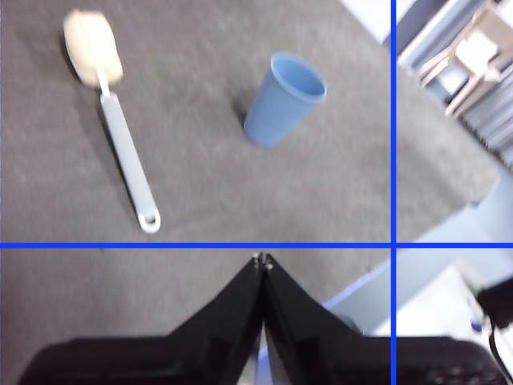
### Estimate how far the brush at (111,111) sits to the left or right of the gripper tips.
16.2 cm to the left.

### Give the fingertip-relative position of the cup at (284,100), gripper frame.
2.6 cm to the right / 2.2 cm up / 34.2 cm forward.

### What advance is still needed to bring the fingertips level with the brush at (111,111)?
28.5 cm.

